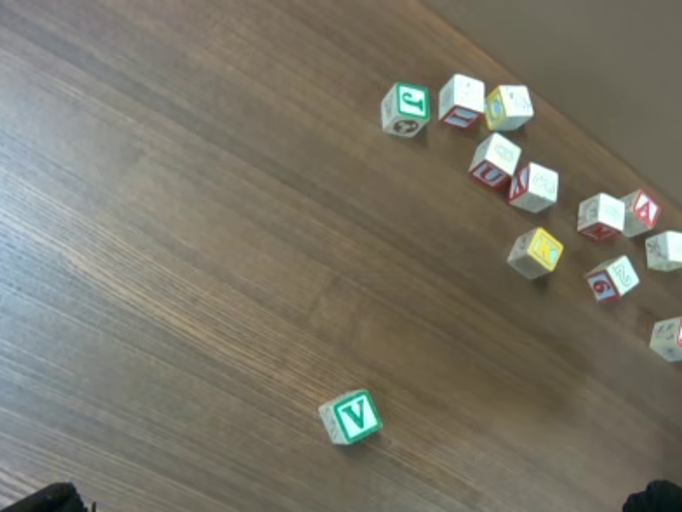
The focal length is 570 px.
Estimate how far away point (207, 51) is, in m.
0.442
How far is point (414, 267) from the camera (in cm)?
46.9
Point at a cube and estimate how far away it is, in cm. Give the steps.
Location: (350, 415)
Edge pixels: (328, 429), (374, 405)
Size in the image = √((374 − 328)² + (429 − 405)²) = 52 px
True size ≈ 3.6 cm
Depth = focal length × true size / size in the image = 570 × 3.6 / 52 = 39.5 cm
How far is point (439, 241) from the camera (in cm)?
48.3
